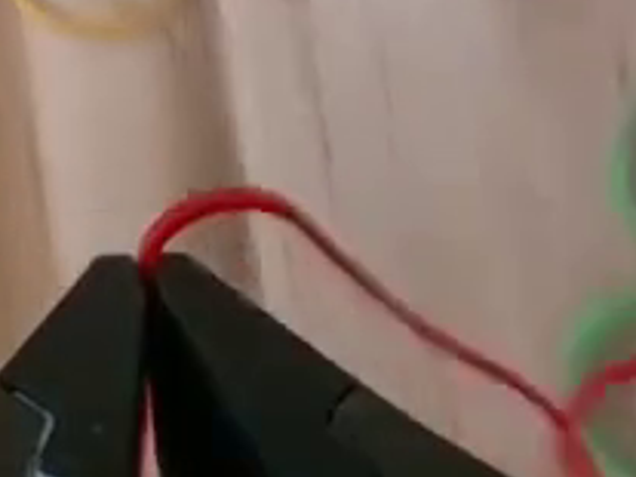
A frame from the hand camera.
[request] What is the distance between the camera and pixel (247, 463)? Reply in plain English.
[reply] Looking through the camera, pixel (247, 463) is about 7.2 centimeters away.
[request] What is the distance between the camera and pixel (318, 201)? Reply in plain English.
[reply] Looking through the camera, pixel (318, 201) is about 21.0 centimeters away.
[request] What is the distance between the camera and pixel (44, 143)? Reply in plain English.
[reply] Looking through the camera, pixel (44, 143) is about 21.4 centimeters away.
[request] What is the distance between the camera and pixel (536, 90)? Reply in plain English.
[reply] Looking through the camera, pixel (536, 90) is about 20.6 centimeters away.
